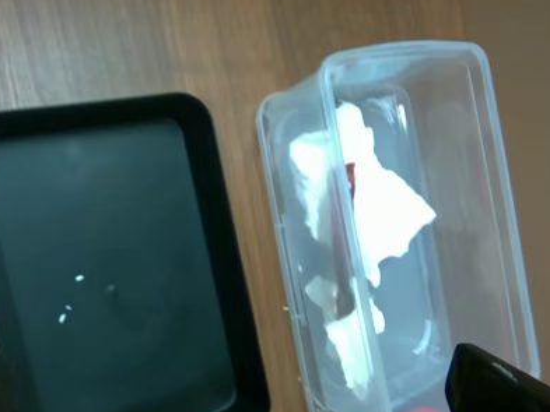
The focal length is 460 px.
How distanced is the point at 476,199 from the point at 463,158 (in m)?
0.041

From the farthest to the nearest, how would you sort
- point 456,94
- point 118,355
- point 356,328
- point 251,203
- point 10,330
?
point 456,94 → point 251,203 → point 356,328 → point 118,355 → point 10,330

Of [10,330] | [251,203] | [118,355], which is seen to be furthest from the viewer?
[251,203]

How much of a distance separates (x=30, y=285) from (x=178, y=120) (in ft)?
0.555

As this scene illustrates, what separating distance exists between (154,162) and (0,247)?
0.128 m

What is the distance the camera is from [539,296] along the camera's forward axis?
557 millimetres

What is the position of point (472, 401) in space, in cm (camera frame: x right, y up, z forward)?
(3.7, -3.7, 9.0)

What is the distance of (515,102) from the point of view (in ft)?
1.762

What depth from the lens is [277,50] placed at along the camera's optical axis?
16.83 inches

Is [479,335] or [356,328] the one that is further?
[479,335]

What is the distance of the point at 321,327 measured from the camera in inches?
16.05

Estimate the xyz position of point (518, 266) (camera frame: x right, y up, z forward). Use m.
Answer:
(0.219, -0.055, 0.431)

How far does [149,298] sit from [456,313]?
32.8 cm

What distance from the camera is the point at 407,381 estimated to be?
1.579 feet

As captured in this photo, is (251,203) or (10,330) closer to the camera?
(10,330)

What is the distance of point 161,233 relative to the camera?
1.175 feet

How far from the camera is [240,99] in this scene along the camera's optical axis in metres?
0.404

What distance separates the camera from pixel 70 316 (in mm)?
319

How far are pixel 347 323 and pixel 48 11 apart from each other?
0.335 m

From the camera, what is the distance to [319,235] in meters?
0.390

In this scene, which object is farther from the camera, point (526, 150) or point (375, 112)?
point (526, 150)

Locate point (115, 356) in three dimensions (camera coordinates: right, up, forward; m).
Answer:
(-0.122, -0.115, 0.335)

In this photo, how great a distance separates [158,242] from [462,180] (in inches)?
11.71
